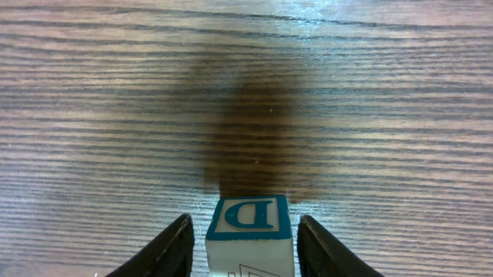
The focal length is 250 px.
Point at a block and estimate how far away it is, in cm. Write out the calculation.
Location: (249, 238)
Endpoints: (205, 239), (291, 235)
Apparent size = √((291 − 205)² + (239 − 235)²) = 86 px
True size ≈ 2.9 cm
Depth = focal length × true size / apparent size = 250 × 2.9 / 86 = 8.4 cm
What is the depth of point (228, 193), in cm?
11.1
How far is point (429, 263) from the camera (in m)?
0.11
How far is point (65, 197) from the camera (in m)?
0.12
